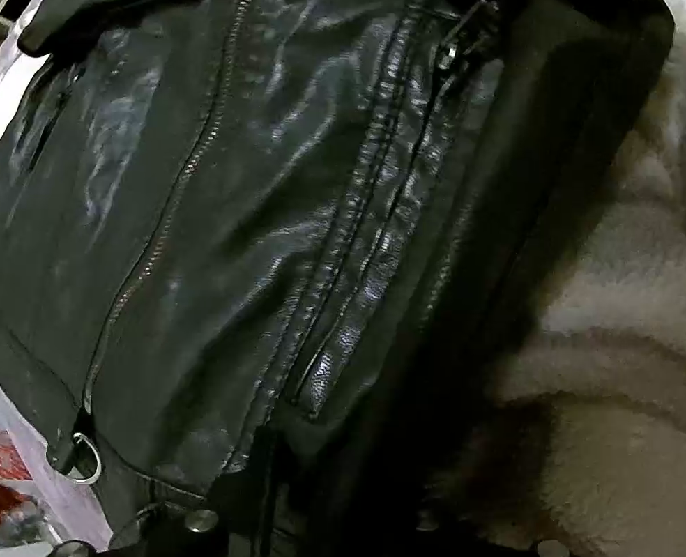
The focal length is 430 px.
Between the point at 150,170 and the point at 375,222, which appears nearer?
the point at 375,222

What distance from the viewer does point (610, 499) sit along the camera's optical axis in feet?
0.274

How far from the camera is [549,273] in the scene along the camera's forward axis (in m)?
0.099

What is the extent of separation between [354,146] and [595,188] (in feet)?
0.234

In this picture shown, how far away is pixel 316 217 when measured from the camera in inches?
5.16

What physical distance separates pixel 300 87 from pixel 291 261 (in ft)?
0.204

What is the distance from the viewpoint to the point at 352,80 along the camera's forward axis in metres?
0.130

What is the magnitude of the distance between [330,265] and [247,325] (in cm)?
3.5

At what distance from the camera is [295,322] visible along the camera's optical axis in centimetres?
12.8

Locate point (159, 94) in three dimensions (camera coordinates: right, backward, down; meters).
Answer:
(-0.084, -0.178, -0.090)

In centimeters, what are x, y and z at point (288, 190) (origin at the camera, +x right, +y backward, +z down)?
(-1.7, -13.5, -2.8)

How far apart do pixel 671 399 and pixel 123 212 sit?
214 mm

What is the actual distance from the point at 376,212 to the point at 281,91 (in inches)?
2.40

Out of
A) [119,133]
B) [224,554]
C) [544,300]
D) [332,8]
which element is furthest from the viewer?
[119,133]

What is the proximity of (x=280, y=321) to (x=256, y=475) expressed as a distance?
0.053 metres

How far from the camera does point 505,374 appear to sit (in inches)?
4.00

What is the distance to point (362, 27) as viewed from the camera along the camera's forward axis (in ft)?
0.425

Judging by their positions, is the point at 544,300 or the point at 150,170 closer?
the point at 544,300

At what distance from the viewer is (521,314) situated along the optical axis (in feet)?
0.331

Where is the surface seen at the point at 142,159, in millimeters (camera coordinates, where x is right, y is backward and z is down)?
(-90, -176, -57)

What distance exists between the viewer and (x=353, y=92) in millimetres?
129

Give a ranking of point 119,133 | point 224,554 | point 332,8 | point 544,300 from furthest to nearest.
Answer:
point 119,133 → point 332,8 → point 544,300 → point 224,554

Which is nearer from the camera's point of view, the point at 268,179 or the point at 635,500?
the point at 635,500
